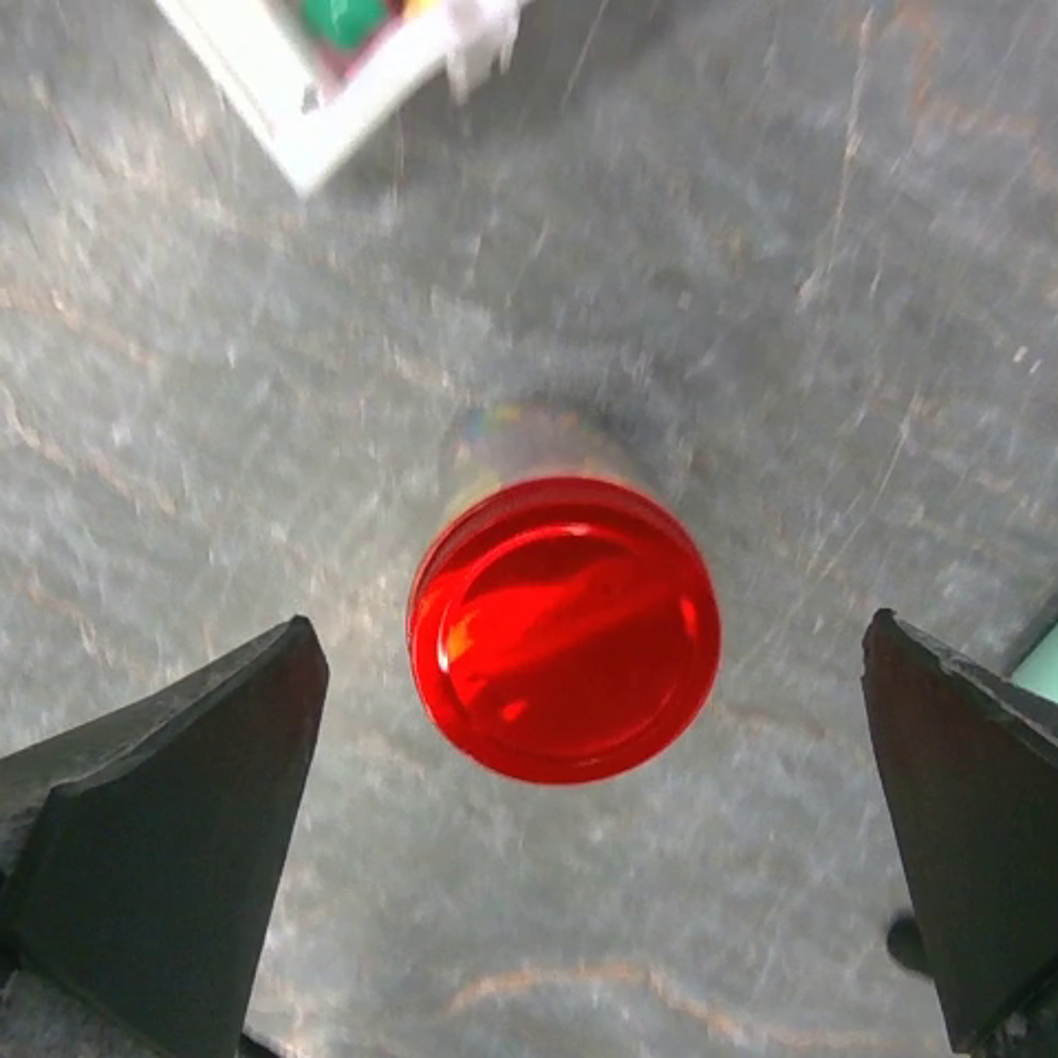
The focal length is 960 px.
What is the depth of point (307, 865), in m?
0.34
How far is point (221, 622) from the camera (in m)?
0.31
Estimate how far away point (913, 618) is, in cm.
33.7
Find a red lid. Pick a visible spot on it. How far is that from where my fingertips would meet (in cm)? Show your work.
Where the fingertips would meet: at (591, 639), depth ≈ 15.0 cm
Red lid: at (563, 605), depth ≈ 18.5 cm
Forward = object depth − fingertip depth = 18.5 − 15.0 = 3.5 cm
Right of the fingertips ≈ -0.6 cm
Down from the fingertips ≈ -0.3 cm
Total distance = √(forward² + right² + down²) = √(3.5² + (-0.6)² + (-0.3)²) = 3.6 cm
